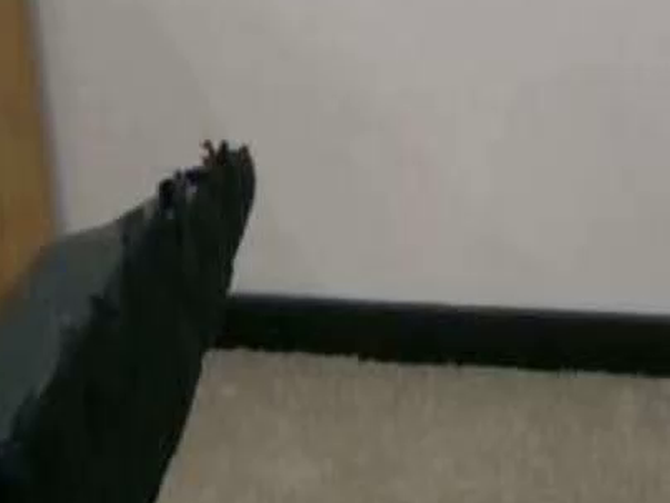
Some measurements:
The distance between the lens and the spot at pixel <490, 241> is 80.3 cm.
The direct distance between the spot at pixel <460, 327> and the spot at pixel <490, 241> works out to 7.5 cm.
The spot at pixel <301, 131> and the spot at pixel <621, 22> sit about 32.4 cm from each other.
The z-distance from the camera to the spot at pixel <460, 327> is 82.8 cm.
